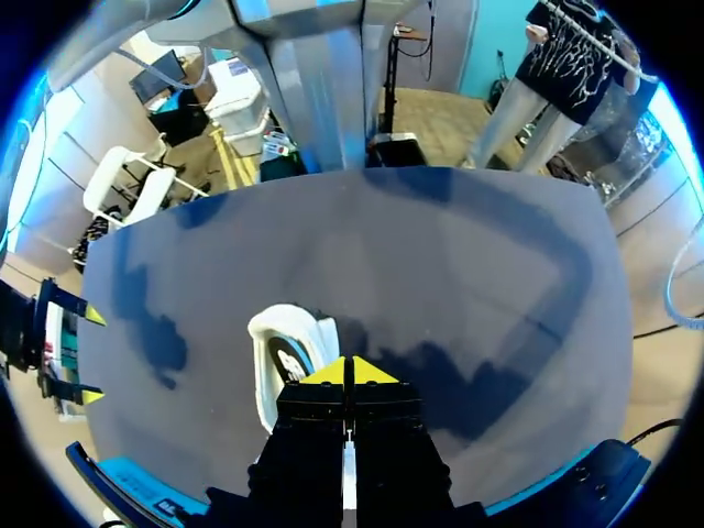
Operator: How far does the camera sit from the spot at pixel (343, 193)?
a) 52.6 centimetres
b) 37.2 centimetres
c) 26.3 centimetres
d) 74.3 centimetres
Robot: b
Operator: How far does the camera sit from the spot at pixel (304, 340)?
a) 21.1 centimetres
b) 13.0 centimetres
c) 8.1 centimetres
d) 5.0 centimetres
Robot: a
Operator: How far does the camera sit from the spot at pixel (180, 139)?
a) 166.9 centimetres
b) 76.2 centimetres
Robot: a
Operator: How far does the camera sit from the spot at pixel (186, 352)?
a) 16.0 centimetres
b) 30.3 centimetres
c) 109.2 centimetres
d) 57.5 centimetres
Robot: b
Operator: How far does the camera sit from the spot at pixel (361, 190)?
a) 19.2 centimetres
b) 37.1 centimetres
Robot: b
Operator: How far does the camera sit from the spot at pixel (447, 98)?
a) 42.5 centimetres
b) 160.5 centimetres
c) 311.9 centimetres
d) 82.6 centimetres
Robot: b
